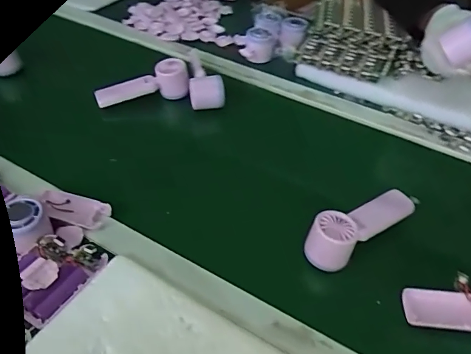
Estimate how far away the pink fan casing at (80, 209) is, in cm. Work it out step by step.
Edge pixels: (39, 196), (110, 216)
Physical span ≈ 9.7 cm
Apparent span = √((110 - 39)² + (216 - 196)²) = 74 px
Focal length ≈ 420 px
Depth = focal length · physical span / apparent span = 420 · 9.7 / 74 = 55.1 cm
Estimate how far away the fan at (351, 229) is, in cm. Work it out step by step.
Edge pixels: (308, 261), (399, 190)
Physical span ≈ 15.1 cm
Apparent span = √((399 - 308)² + (261 - 190)²) = 115 px
Depth = focal length · physical span / apparent span = 420 · 15.1 / 115 = 55.1 cm
